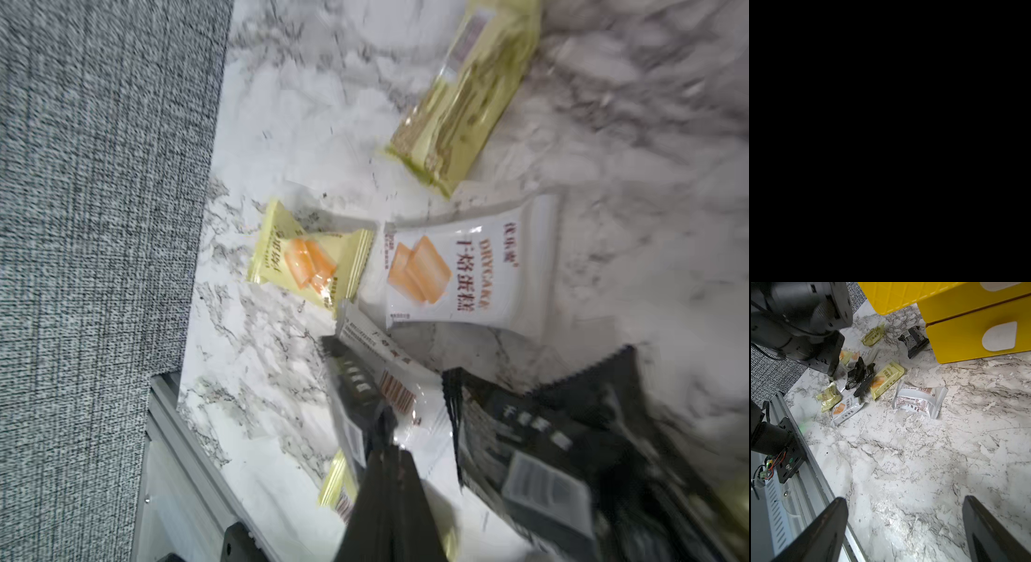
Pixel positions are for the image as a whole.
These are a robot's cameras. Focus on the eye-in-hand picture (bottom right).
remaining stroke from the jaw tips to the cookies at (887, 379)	25.7 centimeters
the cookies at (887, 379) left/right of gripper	left
